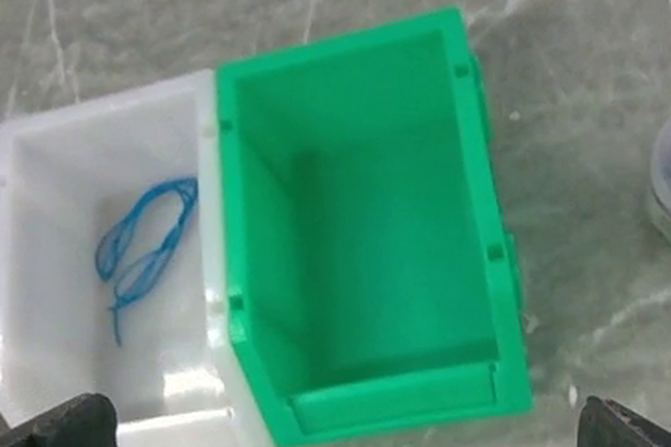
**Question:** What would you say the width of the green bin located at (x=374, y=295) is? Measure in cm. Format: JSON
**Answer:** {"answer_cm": 11.8}

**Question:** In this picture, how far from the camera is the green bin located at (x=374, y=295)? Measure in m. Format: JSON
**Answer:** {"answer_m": 0.417}

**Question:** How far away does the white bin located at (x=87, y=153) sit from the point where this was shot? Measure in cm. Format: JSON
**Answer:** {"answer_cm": 42.5}

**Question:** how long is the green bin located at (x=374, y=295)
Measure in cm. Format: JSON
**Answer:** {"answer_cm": 18.2}

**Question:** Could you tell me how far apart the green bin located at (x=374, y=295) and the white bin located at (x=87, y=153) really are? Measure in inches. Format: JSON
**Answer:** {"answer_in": 6.7}

